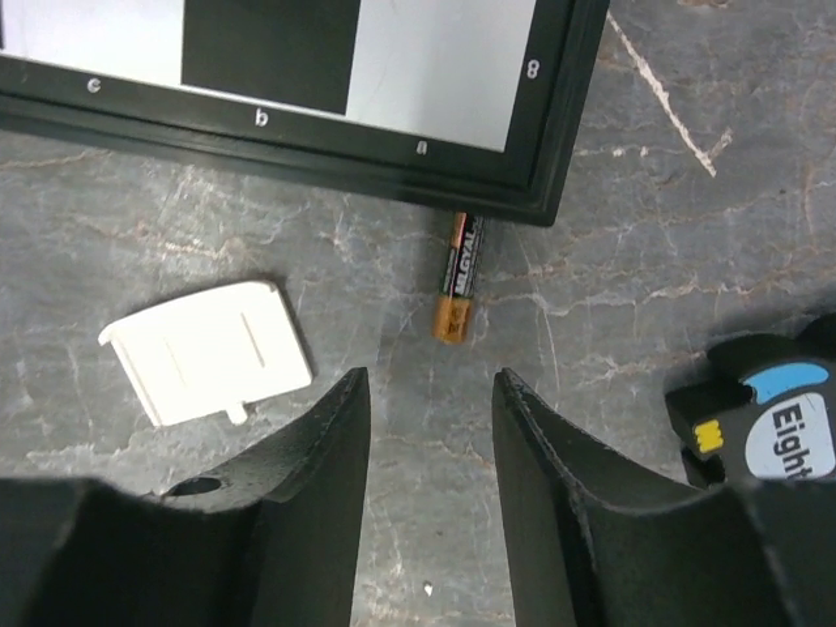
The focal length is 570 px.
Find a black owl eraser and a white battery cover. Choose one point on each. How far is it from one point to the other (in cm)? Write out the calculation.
Black owl eraser: at (813, 399), depth ≈ 15.5 cm
White battery cover: at (207, 350), depth ≈ 15.7 cm
Gap across the image ≈ 16.8 cm
Depth gap = 15.7 − 15.5 = 0.2 cm
Straight-line distance = √(gap across the image² + depth gap²) = √(16.8² + 0.2²) = 16.8 cm
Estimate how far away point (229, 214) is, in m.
0.149
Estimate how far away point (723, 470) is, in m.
0.162
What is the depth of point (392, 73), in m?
0.122
